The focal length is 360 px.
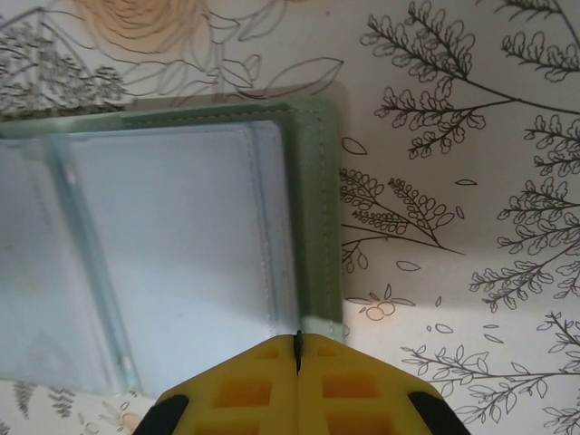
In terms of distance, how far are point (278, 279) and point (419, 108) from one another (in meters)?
0.057

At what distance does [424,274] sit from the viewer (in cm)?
9.9

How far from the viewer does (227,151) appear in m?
0.088

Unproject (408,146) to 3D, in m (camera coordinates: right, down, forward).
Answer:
(0.029, -0.018, 0.087)

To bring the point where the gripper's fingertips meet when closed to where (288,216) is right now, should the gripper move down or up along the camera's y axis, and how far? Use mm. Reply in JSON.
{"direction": "up", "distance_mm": 36}

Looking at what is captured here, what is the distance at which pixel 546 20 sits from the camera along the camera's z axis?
0.073 metres

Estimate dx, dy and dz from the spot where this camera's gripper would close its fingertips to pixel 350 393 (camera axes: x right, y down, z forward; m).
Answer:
(0.011, 0.001, -0.020)

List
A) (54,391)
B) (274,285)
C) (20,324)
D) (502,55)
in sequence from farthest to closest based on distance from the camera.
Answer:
(54,391), (20,324), (274,285), (502,55)

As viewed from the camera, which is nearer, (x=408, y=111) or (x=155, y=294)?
(x=408, y=111)

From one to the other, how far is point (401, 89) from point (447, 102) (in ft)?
0.036

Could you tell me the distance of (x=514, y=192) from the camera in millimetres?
87

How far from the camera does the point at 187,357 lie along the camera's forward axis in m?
0.118

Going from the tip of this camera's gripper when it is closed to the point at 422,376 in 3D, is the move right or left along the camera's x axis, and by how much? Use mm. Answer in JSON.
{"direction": "right", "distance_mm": 40}

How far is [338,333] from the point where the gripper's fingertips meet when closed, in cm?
2.1

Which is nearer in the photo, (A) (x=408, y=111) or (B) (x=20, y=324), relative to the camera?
(A) (x=408, y=111)

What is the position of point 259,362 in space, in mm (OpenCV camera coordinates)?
(-7, 31, 75)

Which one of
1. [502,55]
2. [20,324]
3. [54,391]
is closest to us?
[502,55]

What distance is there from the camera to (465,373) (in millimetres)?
109

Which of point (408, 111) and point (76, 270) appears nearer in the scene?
point (408, 111)

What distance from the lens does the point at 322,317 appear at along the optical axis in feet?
0.350

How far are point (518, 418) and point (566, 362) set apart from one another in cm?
2.5

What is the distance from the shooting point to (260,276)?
0.100 m

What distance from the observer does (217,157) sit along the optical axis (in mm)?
89

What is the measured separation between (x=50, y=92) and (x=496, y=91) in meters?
0.118

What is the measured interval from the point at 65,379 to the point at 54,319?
0.094ft

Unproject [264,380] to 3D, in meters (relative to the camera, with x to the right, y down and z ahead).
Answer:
(-0.006, 0.033, 0.071)

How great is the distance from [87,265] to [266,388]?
75 millimetres
